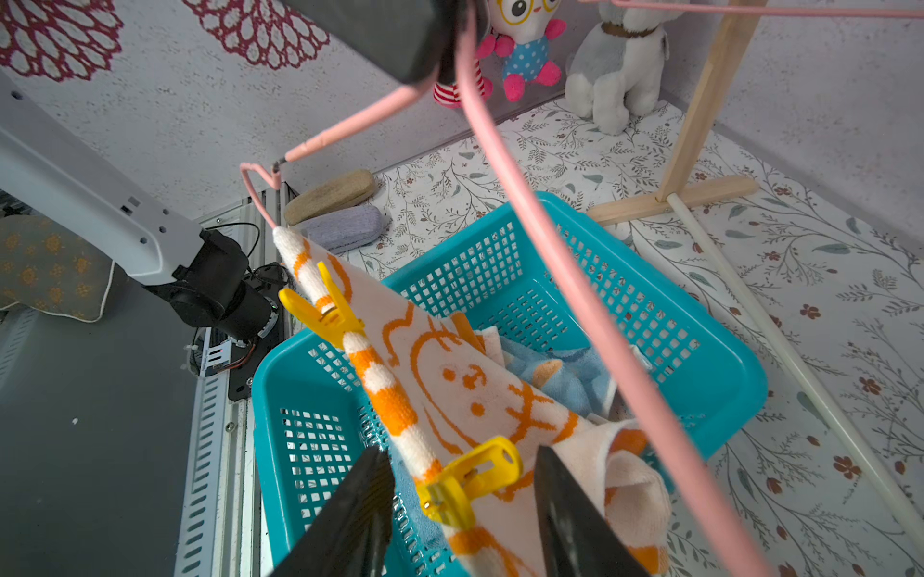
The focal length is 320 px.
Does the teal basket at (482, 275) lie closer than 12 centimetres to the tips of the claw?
no
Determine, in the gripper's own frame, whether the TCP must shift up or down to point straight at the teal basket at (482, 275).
down
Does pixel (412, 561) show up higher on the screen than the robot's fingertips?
no
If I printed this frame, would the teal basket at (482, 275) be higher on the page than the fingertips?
yes
